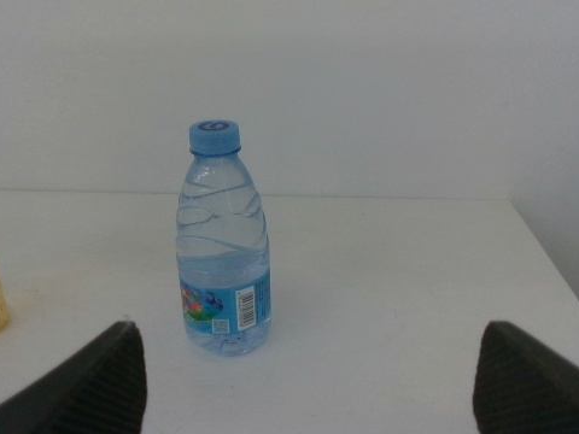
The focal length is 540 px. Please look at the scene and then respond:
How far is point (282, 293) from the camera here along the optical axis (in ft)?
1.534

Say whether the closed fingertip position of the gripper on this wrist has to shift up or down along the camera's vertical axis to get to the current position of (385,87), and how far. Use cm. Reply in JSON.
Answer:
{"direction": "up", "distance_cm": 17.1}

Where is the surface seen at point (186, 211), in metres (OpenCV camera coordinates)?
(-0.067, -0.004, 0.354)

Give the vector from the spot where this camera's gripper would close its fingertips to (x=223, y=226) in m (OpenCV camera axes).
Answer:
(-0.047, -0.027, 0.232)

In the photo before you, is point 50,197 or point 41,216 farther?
point 50,197

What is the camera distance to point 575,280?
2.250 feet

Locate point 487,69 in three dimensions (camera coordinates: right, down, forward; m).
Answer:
(0.205, -0.153, 0.574)

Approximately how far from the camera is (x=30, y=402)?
0.082 meters

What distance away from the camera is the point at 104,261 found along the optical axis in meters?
0.514

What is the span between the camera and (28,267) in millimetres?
503

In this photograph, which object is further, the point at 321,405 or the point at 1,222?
the point at 1,222

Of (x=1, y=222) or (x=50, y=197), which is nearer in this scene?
(x=1, y=222)

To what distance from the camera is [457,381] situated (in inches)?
14.69

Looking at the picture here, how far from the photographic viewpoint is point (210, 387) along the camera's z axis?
0.365 metres

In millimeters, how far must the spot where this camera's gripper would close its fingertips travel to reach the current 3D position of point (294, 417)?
242

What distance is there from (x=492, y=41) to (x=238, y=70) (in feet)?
0.862

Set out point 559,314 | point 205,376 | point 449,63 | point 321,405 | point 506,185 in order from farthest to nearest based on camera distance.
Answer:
point 506,185
point 449,63
point 559,314
point 205,376
point 321,405

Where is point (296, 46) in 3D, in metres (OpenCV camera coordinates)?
(0.007, -0.179, 0.573)

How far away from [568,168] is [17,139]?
2.079 ft

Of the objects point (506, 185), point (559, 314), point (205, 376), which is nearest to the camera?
point (205, 376)

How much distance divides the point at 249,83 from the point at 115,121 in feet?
0.531

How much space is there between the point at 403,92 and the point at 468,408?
0.350 m

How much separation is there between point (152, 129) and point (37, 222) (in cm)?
16.2

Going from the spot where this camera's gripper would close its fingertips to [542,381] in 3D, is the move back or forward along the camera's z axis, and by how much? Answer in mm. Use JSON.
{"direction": "back", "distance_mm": 27}

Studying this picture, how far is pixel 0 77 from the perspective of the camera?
605 millimetres

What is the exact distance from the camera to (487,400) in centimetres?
11.3

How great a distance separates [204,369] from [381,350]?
129mm
